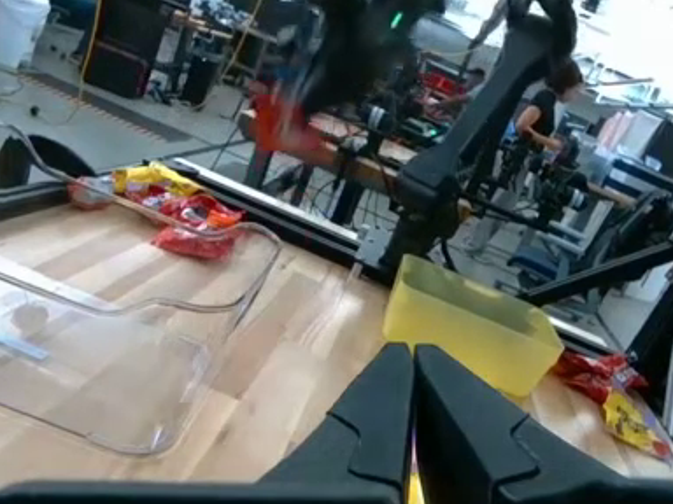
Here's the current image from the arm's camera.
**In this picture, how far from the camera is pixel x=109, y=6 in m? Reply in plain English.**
5.144 m or so.

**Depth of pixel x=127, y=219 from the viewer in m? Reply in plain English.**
Roughly 0.640 m from the viewpoint.

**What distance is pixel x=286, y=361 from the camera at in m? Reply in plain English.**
Approximately 0.488 m.

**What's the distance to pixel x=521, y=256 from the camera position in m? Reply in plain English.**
3.090 m or so.

